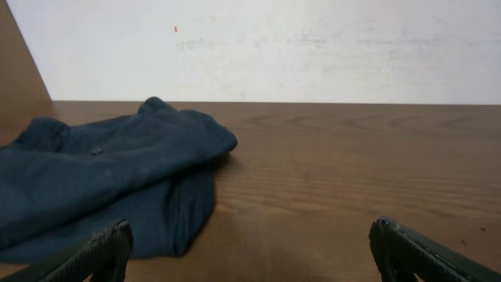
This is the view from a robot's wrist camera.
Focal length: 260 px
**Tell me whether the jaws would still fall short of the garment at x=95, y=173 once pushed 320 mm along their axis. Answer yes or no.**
No

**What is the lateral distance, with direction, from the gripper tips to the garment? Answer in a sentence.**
The sideways correction needed to align the end effector with the garment is 160 mm left.

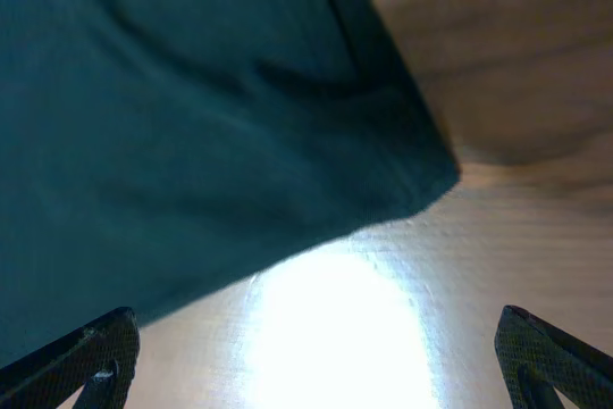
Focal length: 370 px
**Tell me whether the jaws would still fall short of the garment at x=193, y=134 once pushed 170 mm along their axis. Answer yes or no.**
No

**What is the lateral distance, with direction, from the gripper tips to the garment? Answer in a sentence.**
The sideways correction needed to align the end effector with the garment is 59 mm left.

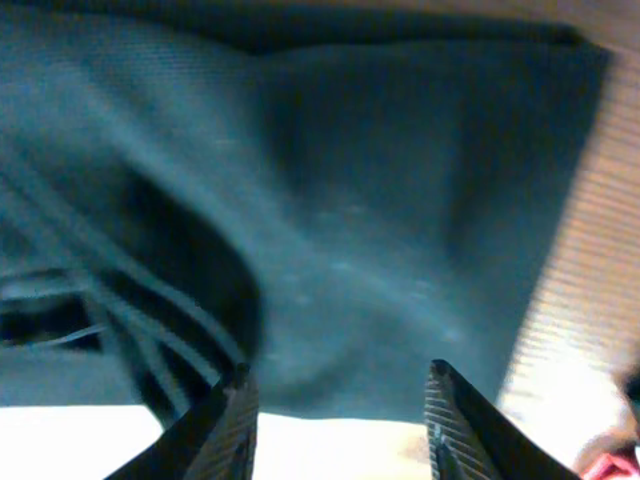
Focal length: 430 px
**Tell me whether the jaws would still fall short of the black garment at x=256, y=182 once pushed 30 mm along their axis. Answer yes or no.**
Yes

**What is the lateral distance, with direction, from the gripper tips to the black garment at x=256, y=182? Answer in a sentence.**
The sideways correction needed to align the end effector with the black garment at x=256, y=182 is 27 mm left.

